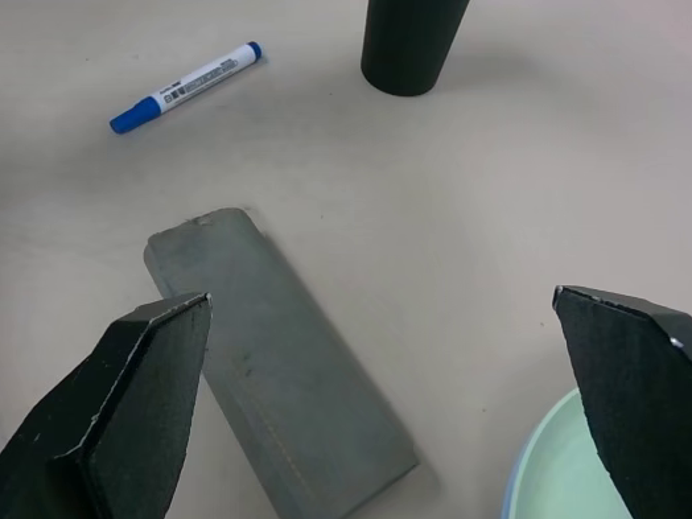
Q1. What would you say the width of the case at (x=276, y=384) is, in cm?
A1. 6.1 cm

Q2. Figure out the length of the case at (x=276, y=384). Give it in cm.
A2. 15.4 cm

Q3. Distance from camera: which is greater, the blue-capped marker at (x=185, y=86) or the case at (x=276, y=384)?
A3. the blue-capped marker

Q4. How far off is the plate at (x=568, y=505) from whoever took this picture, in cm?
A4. 21.1 cm

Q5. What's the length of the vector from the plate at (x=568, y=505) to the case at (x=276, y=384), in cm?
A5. 13.0 cm

